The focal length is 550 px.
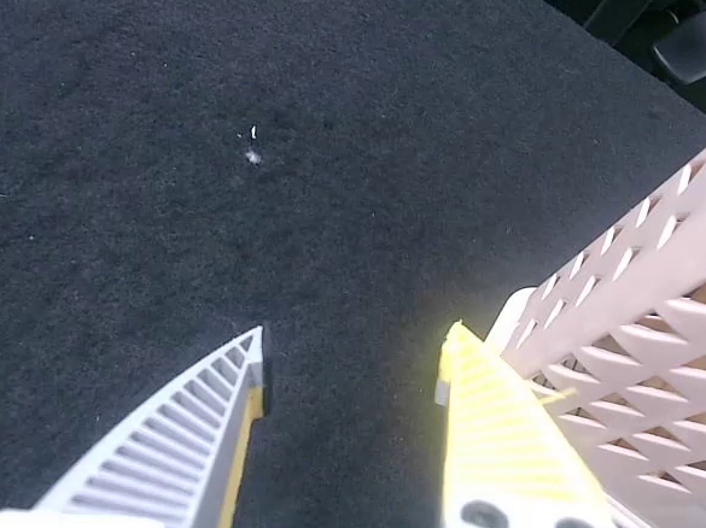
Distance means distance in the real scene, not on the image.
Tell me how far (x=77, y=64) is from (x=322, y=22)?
12.8 centimetres

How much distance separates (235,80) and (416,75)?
10.0 centimetres

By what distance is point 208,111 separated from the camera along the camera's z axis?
237 millimetres

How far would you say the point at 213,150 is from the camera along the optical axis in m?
0.228

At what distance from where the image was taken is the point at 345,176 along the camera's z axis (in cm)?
24.4

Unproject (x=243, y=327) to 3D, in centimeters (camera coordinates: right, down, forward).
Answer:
(-3.9, 2.3, 19.3)

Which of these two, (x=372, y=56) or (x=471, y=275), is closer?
(x=471, y=275)

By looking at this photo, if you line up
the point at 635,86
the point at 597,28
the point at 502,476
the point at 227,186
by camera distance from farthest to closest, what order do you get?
the point at 597,28
the point at 635,86
the point at 227,186
the point at 502,476

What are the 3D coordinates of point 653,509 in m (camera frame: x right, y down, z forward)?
(0.091, 0.074, 0.170)

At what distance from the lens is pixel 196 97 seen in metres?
0.239

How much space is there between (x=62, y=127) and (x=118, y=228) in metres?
0.050

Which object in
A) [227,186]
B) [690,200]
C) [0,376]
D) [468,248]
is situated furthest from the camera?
[468,248]

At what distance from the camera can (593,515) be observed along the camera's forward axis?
3.09 inches

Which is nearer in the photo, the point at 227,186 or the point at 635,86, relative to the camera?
the point at 227,186

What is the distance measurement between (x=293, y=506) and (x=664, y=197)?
0.136m

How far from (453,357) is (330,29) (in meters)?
0.222

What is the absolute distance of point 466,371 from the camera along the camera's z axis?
12.1cm

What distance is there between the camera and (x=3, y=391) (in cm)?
15.8

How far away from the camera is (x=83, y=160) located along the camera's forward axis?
205 millimetres

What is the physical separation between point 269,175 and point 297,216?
2.3 centimetres

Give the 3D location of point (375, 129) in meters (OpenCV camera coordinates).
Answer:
(0.011, -0.065, 0.266)

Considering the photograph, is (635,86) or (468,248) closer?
(468,248)

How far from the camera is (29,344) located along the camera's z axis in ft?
0.547
